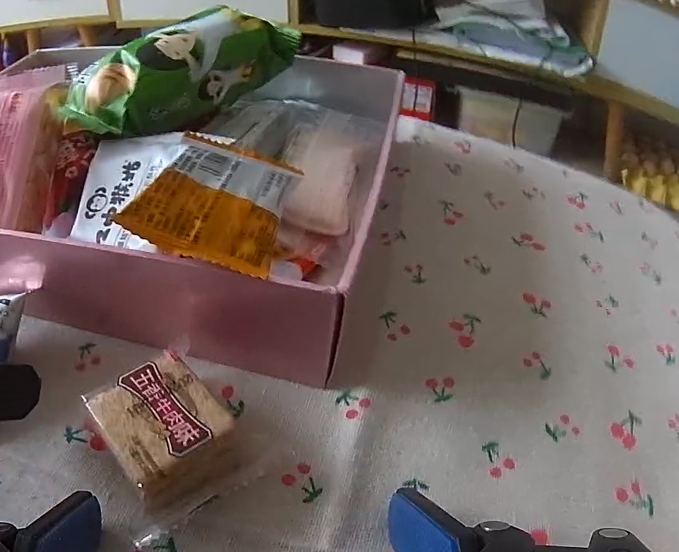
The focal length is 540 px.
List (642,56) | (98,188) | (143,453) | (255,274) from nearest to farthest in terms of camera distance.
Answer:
(143,453) < (255,274) < (98,188) < (642,56)

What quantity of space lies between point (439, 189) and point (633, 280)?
0.364ft

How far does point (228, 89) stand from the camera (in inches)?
9.90

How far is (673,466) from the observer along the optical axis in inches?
6.61

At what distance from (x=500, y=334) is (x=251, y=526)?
12.1 centimetres

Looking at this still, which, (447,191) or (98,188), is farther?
(447,191)

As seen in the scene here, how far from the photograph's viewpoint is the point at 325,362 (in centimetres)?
17.3

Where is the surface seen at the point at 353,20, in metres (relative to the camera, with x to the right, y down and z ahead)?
(0.039, -0.454, 0.896)

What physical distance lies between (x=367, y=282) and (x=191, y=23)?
15.1 cm

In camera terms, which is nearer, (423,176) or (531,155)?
(423,176)

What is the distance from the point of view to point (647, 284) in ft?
0.810

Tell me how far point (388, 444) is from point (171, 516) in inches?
2.80

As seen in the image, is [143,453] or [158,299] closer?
[143,453]

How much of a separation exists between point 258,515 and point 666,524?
0.460 feet

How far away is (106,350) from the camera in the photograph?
0.607 feet

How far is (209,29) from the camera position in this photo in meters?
0.236

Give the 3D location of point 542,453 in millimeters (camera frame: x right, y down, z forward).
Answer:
(70, 57, 169)

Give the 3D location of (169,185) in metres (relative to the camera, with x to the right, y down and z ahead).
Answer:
(-0.052, -0.029, 0.164)

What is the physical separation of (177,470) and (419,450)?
7.6 centimetres

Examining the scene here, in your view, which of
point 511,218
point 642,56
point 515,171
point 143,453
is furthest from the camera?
point 642,56

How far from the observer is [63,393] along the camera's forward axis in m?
0.169

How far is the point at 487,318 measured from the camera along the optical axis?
215mm

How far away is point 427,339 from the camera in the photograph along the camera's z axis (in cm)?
20.3
